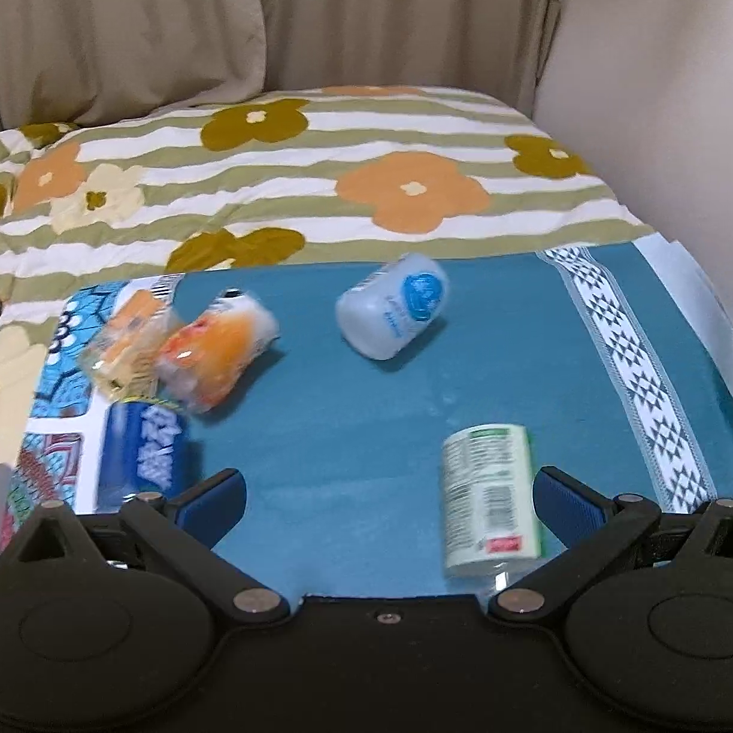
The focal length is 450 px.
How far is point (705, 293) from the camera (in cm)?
39.4
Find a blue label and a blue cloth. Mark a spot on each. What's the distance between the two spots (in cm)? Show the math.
Blue label: at (423, 290), depth ≈ 33.1 cm
Blue cloth: at (333, 436), depth ≈ 31.9 cm
Gap across the image ≈ 12.6 cm
Depth gap = 33.1 − 31.9 = 1.2 cm
Distance = √(gap across the image² + depth gap²) = √(12.6² + 1.2²) = 12.7 cm
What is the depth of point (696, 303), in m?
0.41
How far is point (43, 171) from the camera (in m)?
0.82
